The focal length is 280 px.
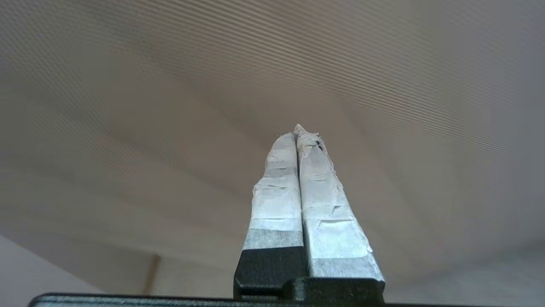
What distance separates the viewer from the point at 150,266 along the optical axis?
119.1 centimetres

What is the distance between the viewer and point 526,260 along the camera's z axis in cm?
55.3

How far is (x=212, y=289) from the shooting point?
980 mm

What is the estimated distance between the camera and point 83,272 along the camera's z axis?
0.99 metres

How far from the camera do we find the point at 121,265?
1.10 meters

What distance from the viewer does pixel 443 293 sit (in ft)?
1.99

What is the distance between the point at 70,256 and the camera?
3.181 feet

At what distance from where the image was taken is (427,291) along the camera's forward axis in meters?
0.62
